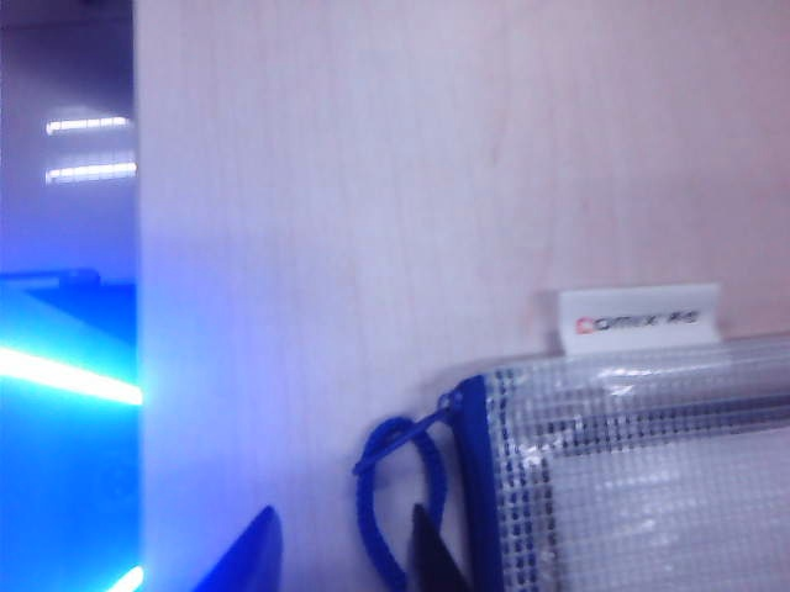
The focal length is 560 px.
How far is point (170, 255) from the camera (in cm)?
14.9
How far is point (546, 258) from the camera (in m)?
0.150
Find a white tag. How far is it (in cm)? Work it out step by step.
Position in the image: (612, 320)
Edge pixels: (559, 323), (715, 313)
Span in the image = sqrt((715 - 559)^2 + (323 - 313)^2) = 156 px
Physical span: about 4.1 cm
Distance = focal length * physical span / span in the image = 560 * 4.1 / 156 = 14.7 cm
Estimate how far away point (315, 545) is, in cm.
13.3
